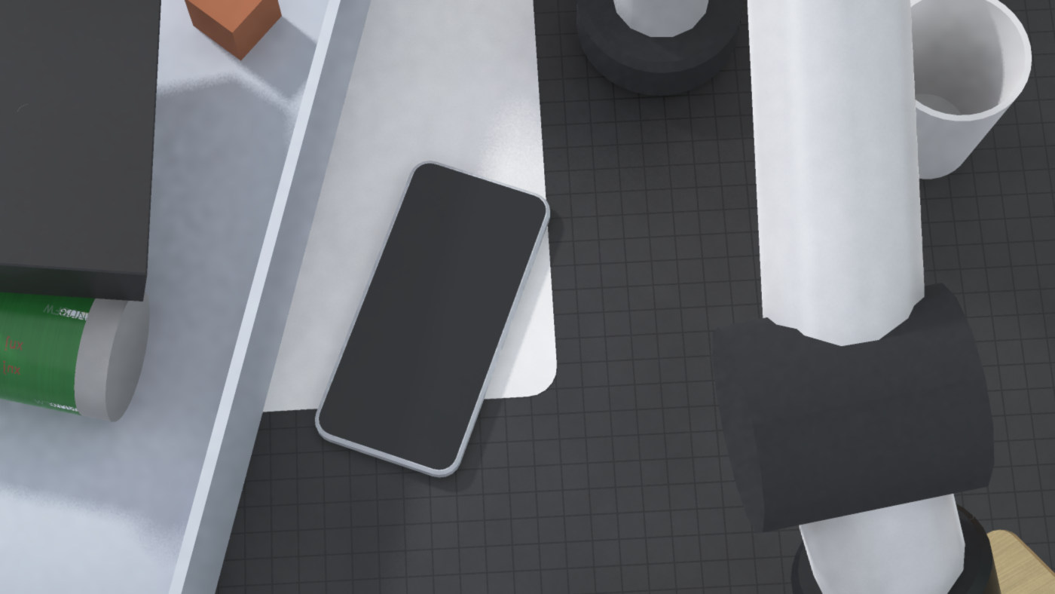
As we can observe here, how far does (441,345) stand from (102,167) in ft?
0.60

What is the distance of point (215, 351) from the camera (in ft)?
3.50

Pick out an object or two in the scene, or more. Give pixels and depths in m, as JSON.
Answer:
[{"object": "phone", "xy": [433, 319], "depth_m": 1.065}]

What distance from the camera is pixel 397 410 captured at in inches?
41.34

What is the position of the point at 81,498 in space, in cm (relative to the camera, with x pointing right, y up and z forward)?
(-21.4, -9.7, 104.2)

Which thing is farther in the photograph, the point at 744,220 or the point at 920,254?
the point at 744,220

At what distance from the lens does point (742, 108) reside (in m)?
1.11

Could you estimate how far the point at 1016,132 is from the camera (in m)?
1.10

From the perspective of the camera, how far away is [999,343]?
106.8 cm

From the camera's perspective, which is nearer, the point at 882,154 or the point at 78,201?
the point at 882,154

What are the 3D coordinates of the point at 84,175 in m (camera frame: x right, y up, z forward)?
(-0.204, 0.056, 1.001)

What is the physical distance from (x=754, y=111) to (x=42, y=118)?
0.46 m

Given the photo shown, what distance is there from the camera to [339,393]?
1053mm

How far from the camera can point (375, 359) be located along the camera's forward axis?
3.474 feet

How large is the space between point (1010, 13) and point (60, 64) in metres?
0.45

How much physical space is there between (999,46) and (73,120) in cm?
44.0

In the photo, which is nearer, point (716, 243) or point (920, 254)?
point (920, 254)

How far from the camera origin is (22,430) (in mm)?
1054
